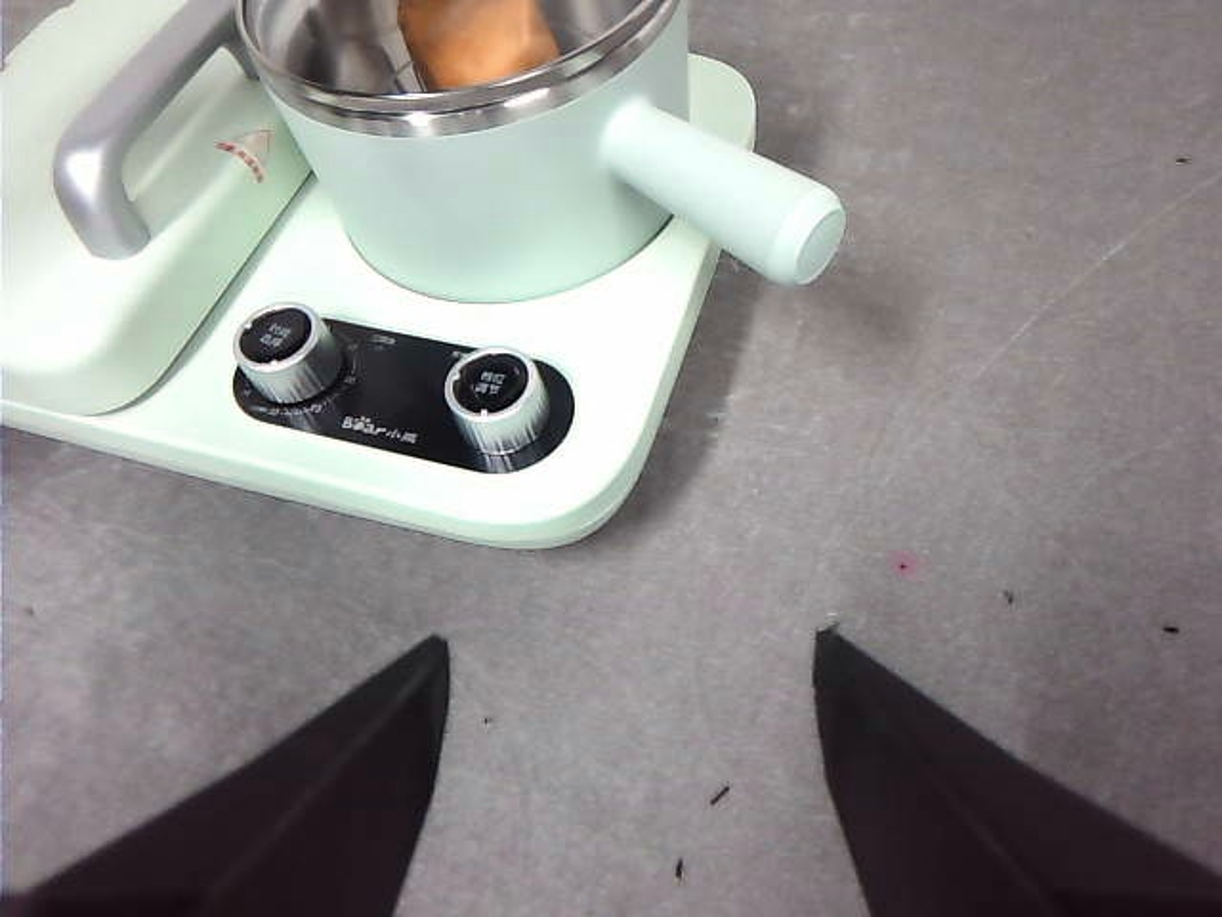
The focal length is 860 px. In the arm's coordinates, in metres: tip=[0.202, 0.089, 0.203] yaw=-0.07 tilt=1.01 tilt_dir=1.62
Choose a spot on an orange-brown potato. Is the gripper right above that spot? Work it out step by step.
Orange-brown potato: pixel (470, 33)
Where the gripper would land: (727, 895)
Gap right in the image ≈ -0.062 m
Gap up in the image ≈ 0.242 m
Image right, in the arm's axes = (cos(yaw), sin(yaw)) = (cos(-0.07), sin(-0.07)) = (0.998, -0.070)
Image up, in the arm's axes = (-sin(yaw), cos(yaw)) = (0.070, 0.998)
Move = gap right * image right + gap up * image up = -0.062 * (0.998, -0.070) + 0.242 * (0.070, 0.998) = (-0.045, 0.246) m
New position = tip + move = (0.202, 0.089) + (-0.045, 0.246) = (0.157, 0.335) m
Distance to move = sqrt((-0.045)^2 + 0.246^2) = 0.250 m
Lined up (within 0.02 m)? 0.250 >= 0.02, so no
